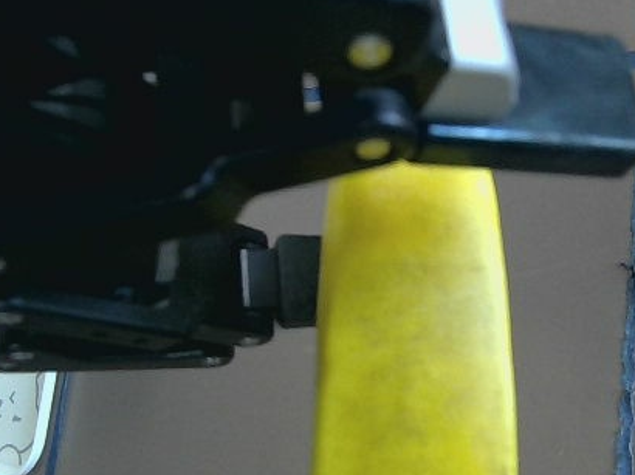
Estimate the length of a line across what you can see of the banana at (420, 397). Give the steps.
True size ≈ 3.5 cm
Opposite edges: (318, 393), (516, 401)
Size in the image = √((516 - 318)² + (401 - 393)²) = 198 px
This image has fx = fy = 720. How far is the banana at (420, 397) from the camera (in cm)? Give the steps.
Depth = focal length × true size / size in the image = 720 × 3.5 / 198 = 12.7 cm
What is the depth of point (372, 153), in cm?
9.8
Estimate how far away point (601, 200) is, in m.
0.369
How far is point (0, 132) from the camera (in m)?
0.093
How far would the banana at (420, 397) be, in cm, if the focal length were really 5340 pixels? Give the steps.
Depth = focal length × true size / size in the image = 5340 × 3.5 / 198 = 94.4 cm
